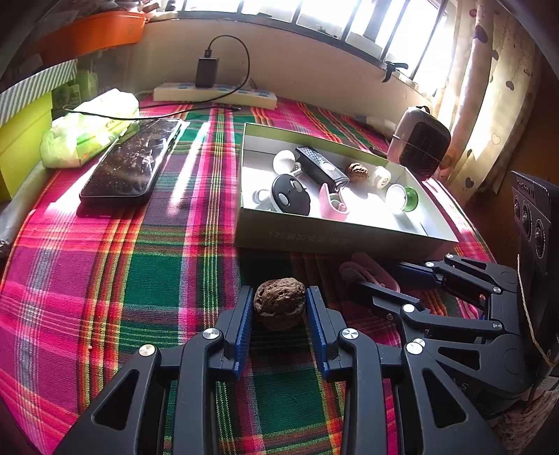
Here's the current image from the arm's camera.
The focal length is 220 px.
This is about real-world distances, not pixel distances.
The distance from the point at <435, 215> to the point at <338, 218> is 0.16 m.
The point at <413, 192> sits 0.23 m from the camera.
From the point at <331, 195> to the point at <306, 182> it is 0.04 m.
In this photo, of the point at <425, 82> and the point at <435, 215>, the one closer to the camera is the point at <435, 215>.
The distance between the lens and the point at <302, 96> is 0.49 m.
The point at <306, 182> is farther from the camera than the point at <338, 218> by 0.05 m.
The direct distance between the point at <302, 96> and the point at <413, 192> works out to 0.43 m.
